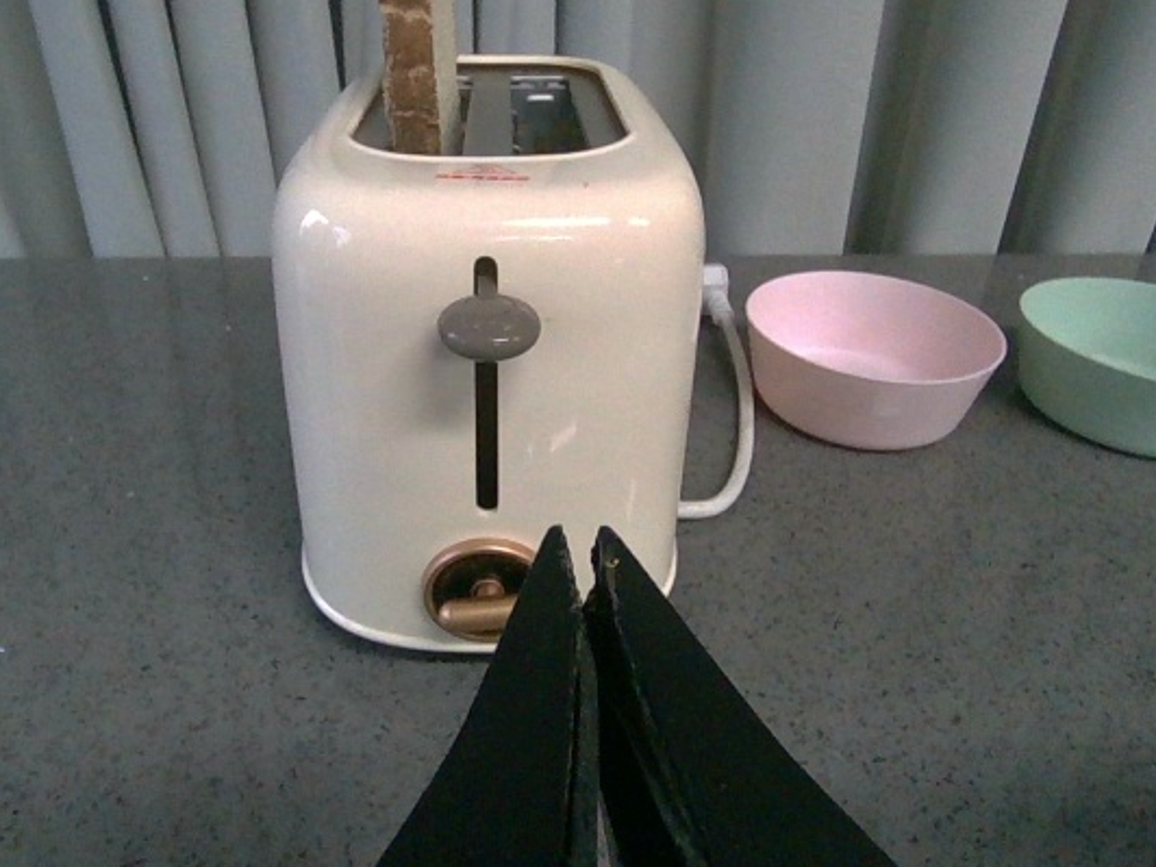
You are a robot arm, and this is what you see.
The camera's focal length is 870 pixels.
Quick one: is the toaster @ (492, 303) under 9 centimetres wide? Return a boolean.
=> False
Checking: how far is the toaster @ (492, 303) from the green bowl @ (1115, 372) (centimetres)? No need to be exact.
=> 33
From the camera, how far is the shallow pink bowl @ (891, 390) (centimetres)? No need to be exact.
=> 37
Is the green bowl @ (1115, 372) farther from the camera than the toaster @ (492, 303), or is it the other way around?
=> green bowl
